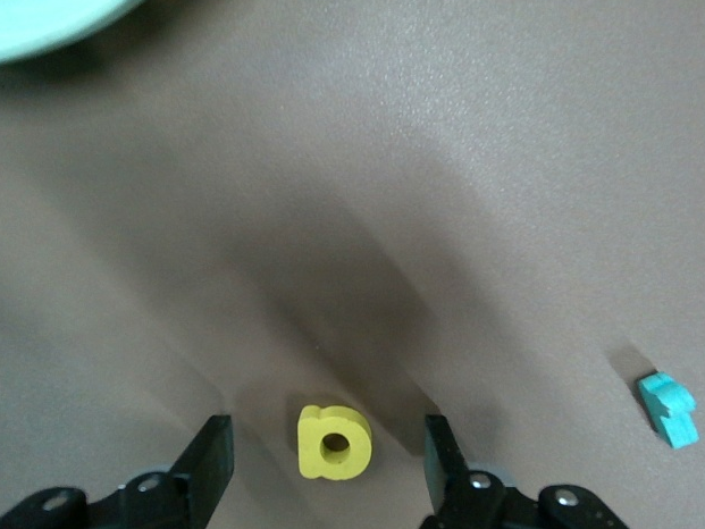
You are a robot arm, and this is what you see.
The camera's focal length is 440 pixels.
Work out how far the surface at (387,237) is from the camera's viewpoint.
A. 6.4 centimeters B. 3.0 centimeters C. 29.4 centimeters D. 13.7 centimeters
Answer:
D. 13.7 centimeters
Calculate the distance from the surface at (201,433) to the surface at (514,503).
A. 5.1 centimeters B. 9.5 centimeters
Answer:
B. 9.5 centimeters
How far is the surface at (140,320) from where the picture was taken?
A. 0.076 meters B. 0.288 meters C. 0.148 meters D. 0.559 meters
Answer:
C. 0.148 meters
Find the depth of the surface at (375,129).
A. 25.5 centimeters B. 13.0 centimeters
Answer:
B. 13.0 centimeters
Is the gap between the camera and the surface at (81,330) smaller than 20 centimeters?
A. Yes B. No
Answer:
A. Yes
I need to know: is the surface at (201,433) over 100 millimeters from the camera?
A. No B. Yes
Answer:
B. Yes
